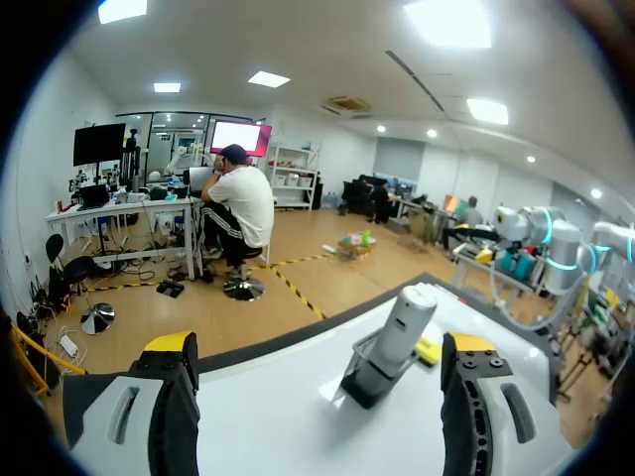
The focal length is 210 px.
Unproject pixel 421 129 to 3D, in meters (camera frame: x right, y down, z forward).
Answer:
(2.168, -2.561, 3.750)

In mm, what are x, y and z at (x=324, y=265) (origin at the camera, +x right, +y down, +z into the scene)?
(27, 235, 2488)

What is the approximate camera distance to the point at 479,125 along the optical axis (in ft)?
8.073

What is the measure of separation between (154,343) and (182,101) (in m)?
5.936

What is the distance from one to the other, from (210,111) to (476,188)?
666.0 cm

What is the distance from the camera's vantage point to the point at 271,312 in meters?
1.552

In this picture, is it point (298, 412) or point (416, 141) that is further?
point (416, 141)

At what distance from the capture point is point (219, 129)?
5.422 feet

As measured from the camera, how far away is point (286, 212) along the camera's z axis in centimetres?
460.6

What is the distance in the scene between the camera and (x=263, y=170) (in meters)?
4.553

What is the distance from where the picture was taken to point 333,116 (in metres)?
4.535

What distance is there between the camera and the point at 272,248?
268.0 cm

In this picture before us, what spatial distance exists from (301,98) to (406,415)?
4.771 m

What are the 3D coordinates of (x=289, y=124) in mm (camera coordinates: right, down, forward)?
(-787, -2851, 4318)

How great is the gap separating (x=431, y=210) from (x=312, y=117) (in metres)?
3.601

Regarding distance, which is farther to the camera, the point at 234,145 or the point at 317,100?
the point at 317,100

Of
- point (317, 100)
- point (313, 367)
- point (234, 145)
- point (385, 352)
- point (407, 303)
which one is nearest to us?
point (407, 303)

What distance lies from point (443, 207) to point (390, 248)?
1.993m

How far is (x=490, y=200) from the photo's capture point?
344.0 centimetres

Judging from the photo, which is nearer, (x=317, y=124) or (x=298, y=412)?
(x=298, y=412)

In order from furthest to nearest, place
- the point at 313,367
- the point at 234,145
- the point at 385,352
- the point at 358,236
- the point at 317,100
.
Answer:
the point at 317,100 → the point at 358,236 → the point at 234,145 → the point at 313,367 → the point at 385,352

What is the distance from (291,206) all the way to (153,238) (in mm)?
3274

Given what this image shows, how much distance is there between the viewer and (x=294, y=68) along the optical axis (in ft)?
7.402
